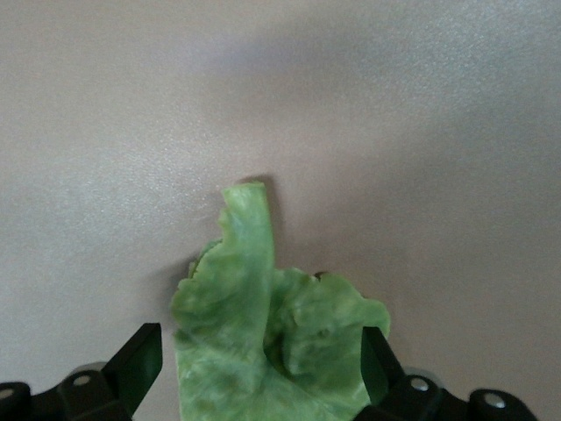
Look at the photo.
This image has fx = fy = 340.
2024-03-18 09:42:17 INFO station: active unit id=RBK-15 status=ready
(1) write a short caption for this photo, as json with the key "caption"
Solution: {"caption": "a robot gripper over a plain, pale surface with something to pick up"}
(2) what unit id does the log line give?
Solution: RBK-15
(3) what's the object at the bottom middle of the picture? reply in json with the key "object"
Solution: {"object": "green lettuce leaf"}
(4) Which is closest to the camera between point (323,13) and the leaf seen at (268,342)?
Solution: point (323,13)
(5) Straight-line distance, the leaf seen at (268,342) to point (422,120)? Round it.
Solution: 0.12 meters
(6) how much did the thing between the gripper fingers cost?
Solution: can't tell from the photo
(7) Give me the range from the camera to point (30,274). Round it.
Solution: 0.15 meters
